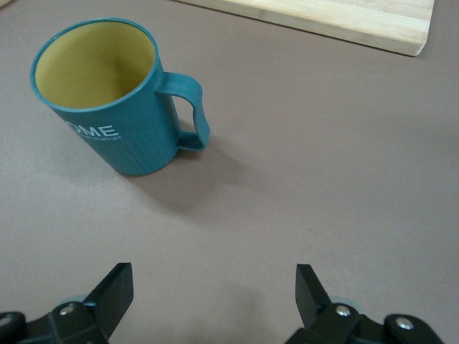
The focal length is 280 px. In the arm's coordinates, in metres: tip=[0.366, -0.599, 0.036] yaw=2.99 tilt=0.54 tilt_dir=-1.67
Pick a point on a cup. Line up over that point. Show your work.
Cup: pixel (108, 94)
Going straight down, the gripper lands at: (220, 286)
Offset right in the picture: about -0.094 m
Offset up in the picture: about 0.155 m
Picture right, in the arm's axes = (cos(yaw), sin(yaw)) = (cos(2.99), sin(2.99)) = (-0.989, 0.151)
Picture up, in the arm's axes = (-sin(yaw), cos(yaw)) = (-0.151, -0.989)
Move = offset right * picture right + offset up * picture up = -0.094 * (-0.989, 0.151) + 0.155 * (-0.151, -0.989) = (0.070, -0.167) m
New position = tip + move = (0.366, -0.599) + (0.070, -0.167) = (0.436, -0.766) m
Distance to move = sqrt(0.070^2 + (-0.167)^2) = 0.181 m
Lined up already (within 0.02 m)? 0.181 >= 0.02, so no
